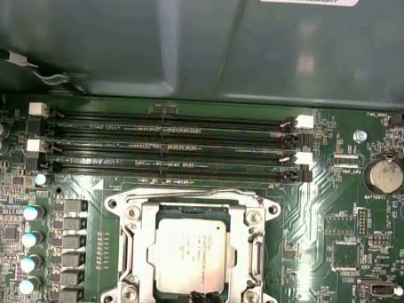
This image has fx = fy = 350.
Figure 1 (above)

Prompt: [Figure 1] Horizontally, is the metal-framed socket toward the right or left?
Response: Left

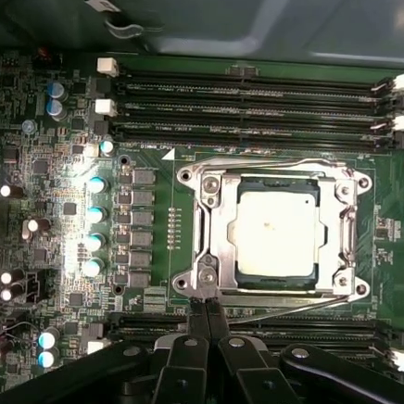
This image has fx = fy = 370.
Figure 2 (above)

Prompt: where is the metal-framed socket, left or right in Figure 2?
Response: Right

